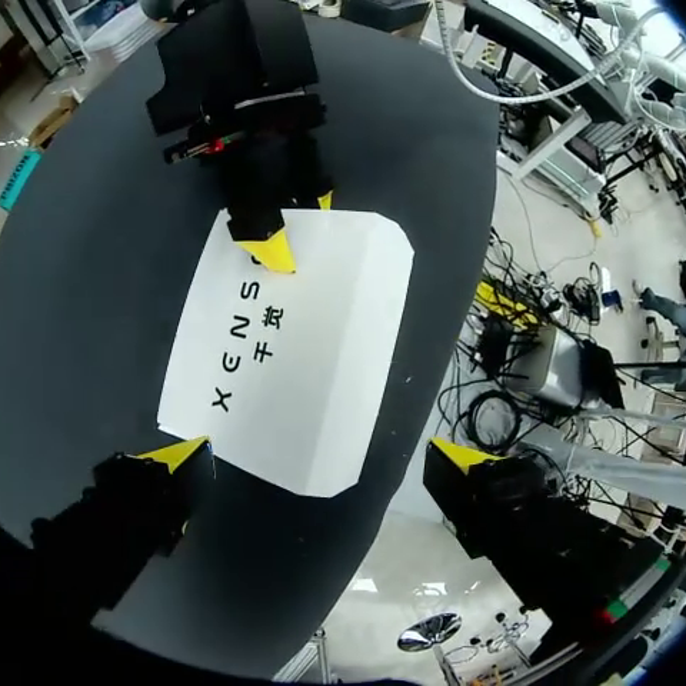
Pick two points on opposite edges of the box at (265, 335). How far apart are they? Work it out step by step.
True span ≈ 17.2 cm
Edges: (182, 313), (390, 368)
Span in the image = √((390 − 182)² + (368 − 313)²) = 215 px
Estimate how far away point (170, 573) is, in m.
0.24
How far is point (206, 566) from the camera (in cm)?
24.5
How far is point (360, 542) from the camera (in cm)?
25.7
